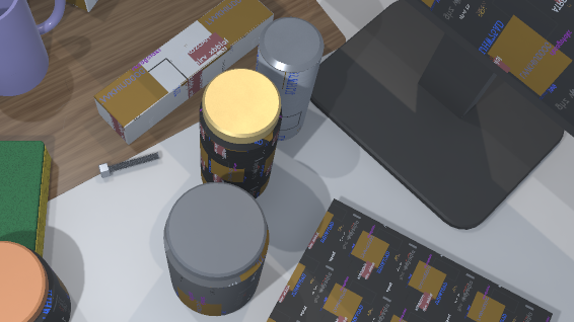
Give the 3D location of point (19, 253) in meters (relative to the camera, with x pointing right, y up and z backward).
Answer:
(-0.201, -0.070, -0.505)

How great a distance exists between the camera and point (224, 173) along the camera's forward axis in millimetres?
572

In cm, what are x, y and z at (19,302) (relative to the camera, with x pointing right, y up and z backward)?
(-19.6, -10.4, -49.0)

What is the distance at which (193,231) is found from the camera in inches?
19.33

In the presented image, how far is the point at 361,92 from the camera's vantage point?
692 millimetres

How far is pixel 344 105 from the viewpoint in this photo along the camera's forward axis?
0.683 metres

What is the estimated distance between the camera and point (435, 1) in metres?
0.591

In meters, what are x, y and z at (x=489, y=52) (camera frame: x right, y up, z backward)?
(0.166, 0.090, -0.584)

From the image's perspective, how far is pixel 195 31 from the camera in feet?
2.191

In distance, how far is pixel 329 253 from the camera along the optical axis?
61.2 centimetres

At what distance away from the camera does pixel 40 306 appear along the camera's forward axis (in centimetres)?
49.4

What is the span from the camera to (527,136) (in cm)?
69.0
